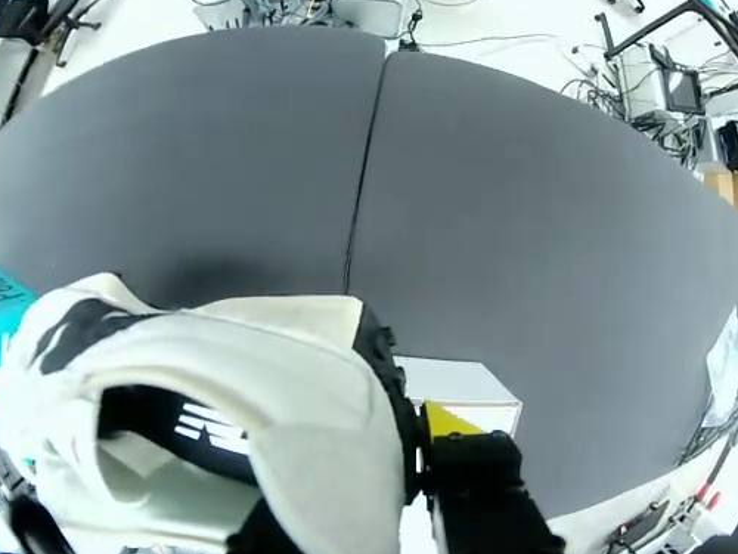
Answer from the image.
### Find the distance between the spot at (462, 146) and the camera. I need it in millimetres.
310 millimetres

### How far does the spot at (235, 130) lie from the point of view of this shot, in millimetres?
306 millimetres

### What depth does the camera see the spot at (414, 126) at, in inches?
12.1 inches

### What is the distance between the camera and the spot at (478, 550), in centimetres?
4.2 centimetres

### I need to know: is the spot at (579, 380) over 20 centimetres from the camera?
yes

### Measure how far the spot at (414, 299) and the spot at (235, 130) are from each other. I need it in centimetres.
28.0 centimetres

